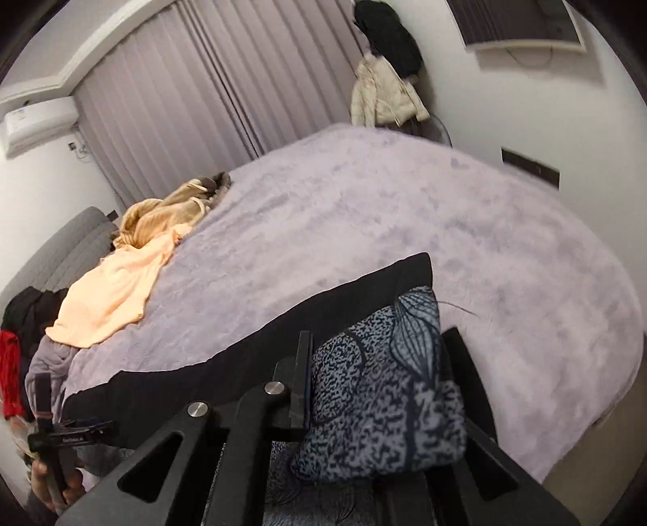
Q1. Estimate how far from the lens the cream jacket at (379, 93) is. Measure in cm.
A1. 141.4cm

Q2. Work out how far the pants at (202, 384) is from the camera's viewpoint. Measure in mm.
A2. 244mm

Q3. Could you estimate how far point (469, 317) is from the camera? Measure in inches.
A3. 7.9in

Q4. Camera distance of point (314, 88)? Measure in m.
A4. 1.476m

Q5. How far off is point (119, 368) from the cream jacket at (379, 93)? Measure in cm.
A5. 205.2cm

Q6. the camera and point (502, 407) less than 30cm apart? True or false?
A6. True

